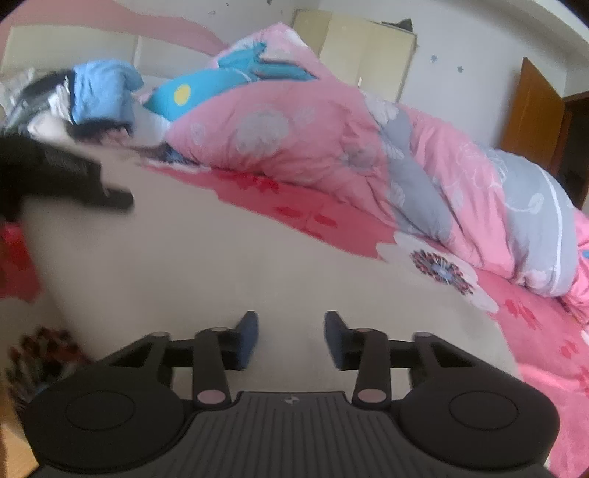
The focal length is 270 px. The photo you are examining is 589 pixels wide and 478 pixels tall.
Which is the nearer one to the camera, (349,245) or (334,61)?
(349,245)

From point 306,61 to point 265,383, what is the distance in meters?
0.76

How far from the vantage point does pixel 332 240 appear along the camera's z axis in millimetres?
416

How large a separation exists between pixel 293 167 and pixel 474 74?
95.61 inches

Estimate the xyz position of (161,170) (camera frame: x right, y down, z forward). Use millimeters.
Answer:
(-257, -165, 484)

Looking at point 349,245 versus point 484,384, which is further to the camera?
point 349,245

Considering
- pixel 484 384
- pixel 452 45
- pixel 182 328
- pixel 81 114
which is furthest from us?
pixel 452 45

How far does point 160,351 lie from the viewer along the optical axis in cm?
7.2

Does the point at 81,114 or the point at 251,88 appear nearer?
the point at 81,114

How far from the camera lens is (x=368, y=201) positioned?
54.7cm

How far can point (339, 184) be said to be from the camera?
1.833 ft

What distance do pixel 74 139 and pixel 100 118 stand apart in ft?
0.18

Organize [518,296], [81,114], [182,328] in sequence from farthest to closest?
1. [518,296]
2. [81,114]
3. [182,328]

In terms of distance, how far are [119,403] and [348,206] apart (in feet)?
1.84

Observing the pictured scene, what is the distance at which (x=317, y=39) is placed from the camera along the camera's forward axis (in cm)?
170.1

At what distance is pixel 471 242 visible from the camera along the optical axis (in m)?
0.48

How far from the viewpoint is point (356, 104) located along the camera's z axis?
1.595ft

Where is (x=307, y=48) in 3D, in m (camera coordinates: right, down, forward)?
(0.048, -0.637, 0.684)

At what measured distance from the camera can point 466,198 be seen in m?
0.46

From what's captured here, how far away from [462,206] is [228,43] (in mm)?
1635

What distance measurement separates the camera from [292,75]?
579 millimetres

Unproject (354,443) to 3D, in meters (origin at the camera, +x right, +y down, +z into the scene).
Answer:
(0.012, 0.036, 0.043)

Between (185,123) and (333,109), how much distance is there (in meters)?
0.30
